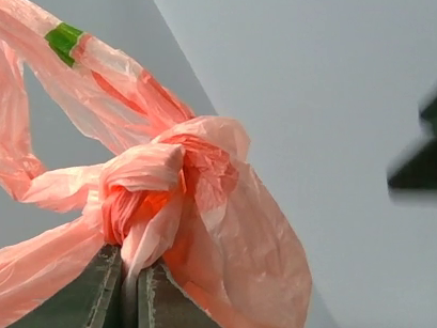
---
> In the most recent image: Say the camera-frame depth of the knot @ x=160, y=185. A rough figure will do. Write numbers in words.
Twelve centimetres.
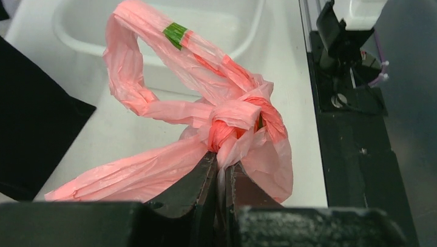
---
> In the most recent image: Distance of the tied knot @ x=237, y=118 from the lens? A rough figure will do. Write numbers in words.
Twelve centimetres.
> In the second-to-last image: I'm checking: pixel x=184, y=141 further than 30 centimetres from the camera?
No.
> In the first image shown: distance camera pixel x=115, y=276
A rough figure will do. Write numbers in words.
Eleven centimetres.
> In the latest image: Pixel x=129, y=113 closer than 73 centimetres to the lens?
Yes.
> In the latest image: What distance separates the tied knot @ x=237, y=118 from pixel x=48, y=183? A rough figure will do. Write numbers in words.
Fifty centimetres.
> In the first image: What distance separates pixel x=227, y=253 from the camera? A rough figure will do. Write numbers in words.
Fourteen centimetres.
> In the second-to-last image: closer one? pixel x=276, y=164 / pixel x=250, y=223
Pixel x=250, y=223.
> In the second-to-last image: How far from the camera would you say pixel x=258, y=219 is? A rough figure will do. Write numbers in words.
Fourteen centimetres.
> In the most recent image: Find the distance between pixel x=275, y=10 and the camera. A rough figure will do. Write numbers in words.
Sixty-two centimetres.
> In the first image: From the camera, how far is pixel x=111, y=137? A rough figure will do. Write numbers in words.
Fifteen centimetres.
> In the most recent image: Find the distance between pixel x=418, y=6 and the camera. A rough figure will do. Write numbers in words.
Sixty centimetres.
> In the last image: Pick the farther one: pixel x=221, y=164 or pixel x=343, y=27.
Pixel x=343, y=27.
